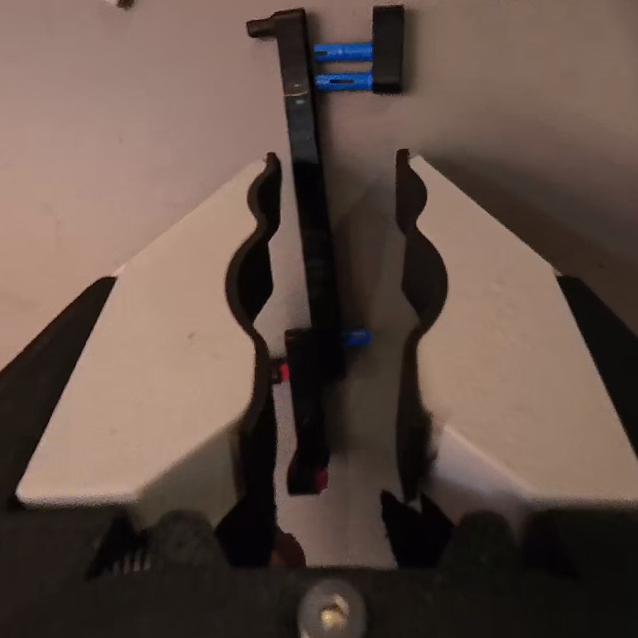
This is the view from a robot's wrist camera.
Estimate the distance from the camera to the spot at pixel <138, 302>.
Measured from the camera, the spot at pixel <138, 302> is 9.0cm away.
Say the depth of the spot at pixel <524, 548>.
The camera depth at the spot at pixel <524, 548> is 7.0cm.
For this image, is the spot at pixel <529, 328> less than 13cm away from the camera? Reply YES or NO.
YES.
At what distance from the camera does the spot at pixel <531, 221> appear?
Measured from the camera, the spot at pixel <531, 221> is 15.2cm away.
Looking at this photo, is the spot at pixel <559, 229> or the spot at pixel <239, 563> farther from where the picture was taken?
Of the spot at pixel <559, 229> and the spot at pixel <239, 563>, the more distant from the viewpoint is the spot at pixel <239, 563>.
Estimate how far from the lens the spot at pixel <228, 360> is.
Looking through the camera, the spot at pixel <228, 360> is about 8.1cm away.
